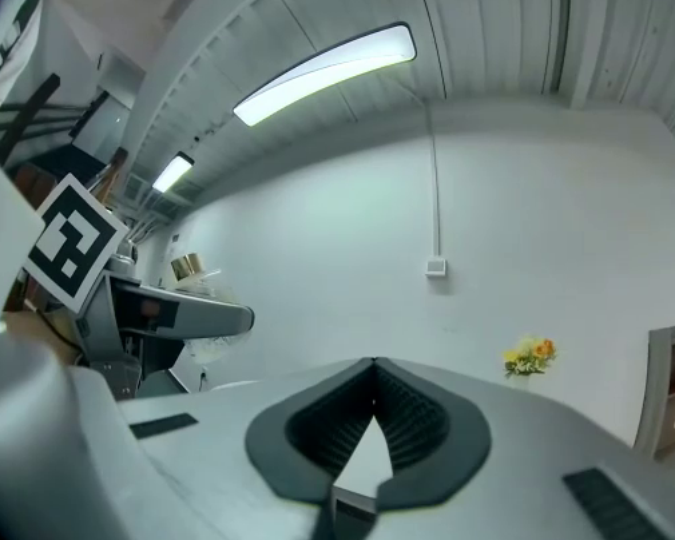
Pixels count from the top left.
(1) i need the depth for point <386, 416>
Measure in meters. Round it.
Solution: Looking through the camera, point <386, 416> is about 0.09 m away.
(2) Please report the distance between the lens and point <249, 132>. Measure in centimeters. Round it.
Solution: Point <249, 132> is at a depth of 163 cm.
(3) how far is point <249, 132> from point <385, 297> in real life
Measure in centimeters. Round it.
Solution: The Euclidean distance from point <385, 297> to point <249, 132> measures 191 cm.
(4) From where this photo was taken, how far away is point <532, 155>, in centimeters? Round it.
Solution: The estimated depth of point <532, 155> from the camera is 62 cm.
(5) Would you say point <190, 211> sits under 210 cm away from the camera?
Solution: No
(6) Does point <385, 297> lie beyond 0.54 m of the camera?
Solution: Yes
